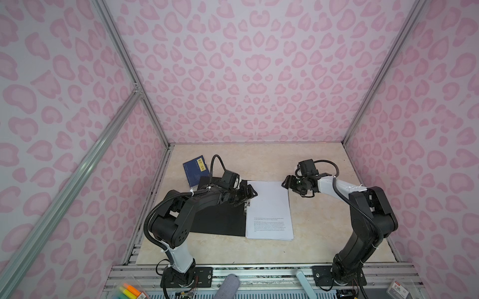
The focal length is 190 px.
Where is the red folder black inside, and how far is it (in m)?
(232, 221), 0.892 m
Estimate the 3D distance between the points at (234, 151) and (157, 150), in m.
0.486
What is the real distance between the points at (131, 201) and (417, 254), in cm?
128.0
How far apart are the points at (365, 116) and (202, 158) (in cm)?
97.3
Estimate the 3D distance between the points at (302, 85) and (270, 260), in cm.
85.5
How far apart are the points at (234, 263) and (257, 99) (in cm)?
82.2
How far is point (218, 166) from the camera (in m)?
1.115
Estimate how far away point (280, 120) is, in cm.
113.2
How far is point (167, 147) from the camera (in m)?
1.257
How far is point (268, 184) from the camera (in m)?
1.027
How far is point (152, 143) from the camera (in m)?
1.120
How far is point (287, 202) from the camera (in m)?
0.949
